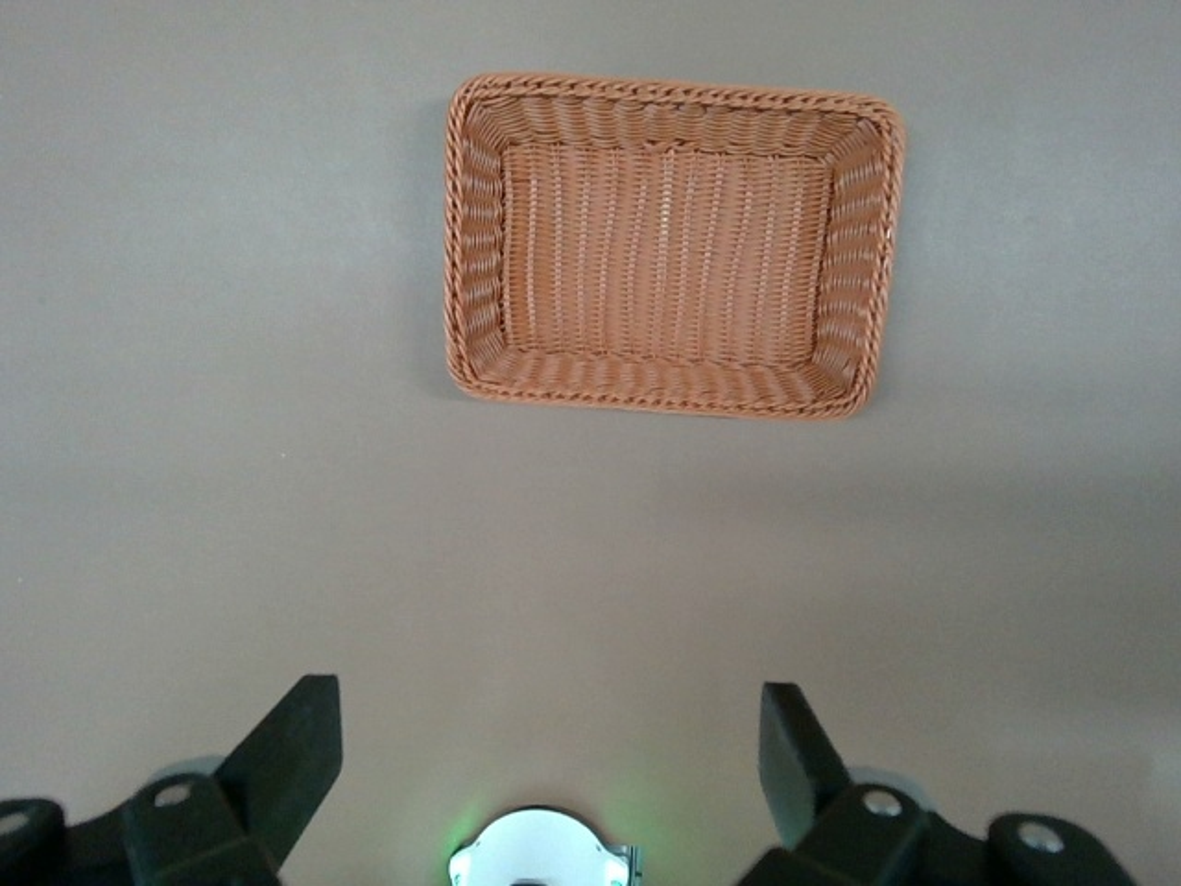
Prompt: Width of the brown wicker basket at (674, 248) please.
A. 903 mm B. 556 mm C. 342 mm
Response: C. 342 mm

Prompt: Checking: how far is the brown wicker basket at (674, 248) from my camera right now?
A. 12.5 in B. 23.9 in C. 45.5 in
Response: B. 23.9 in

